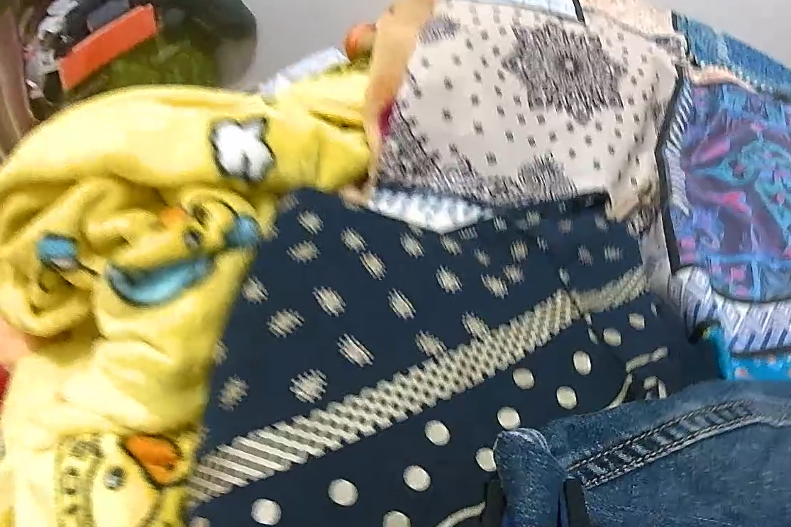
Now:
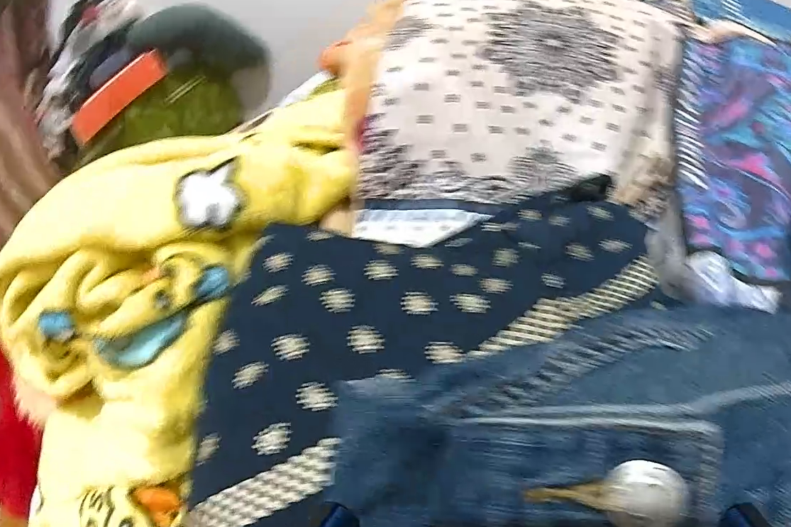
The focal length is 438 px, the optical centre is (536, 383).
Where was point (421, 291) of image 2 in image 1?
[450, 270]
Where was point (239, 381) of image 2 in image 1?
[275, 326]
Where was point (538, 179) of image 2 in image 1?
[541, 188]
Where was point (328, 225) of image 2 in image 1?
[348, 198]
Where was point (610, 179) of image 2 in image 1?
[608, 196]
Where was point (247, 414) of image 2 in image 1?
[279, 361]
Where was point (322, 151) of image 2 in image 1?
[340, 127]
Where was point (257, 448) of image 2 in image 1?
[294, 391]
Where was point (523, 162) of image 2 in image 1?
[530, 169]
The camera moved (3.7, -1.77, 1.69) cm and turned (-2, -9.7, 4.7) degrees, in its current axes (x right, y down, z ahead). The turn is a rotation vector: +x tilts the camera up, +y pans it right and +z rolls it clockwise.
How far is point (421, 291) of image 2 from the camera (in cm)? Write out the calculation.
Same point in image 1: (450, 270)
Lens distortion: small
Without the rotation = (450, 270) rotated by (2, 9.7, -4.7) degrees = (515, 260)
Parallax in x = 515 - 421 = 94 px
Pixels from centre = 515 - 536 = -21 px
Depth = (focal length * move right - pixels from centre * move ahead) / parallax = (438 * 3.7 - (-21) * 1.69) / 94 = (1620.6 - (-35.49)) / 94 = 1656.09 / 94 = 17.6 cm
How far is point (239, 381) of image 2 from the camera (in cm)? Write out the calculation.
Same point in image 1: (275, 326)
Lens distortion: too large to triangulate
Estimated depth ~ 13.6 cm
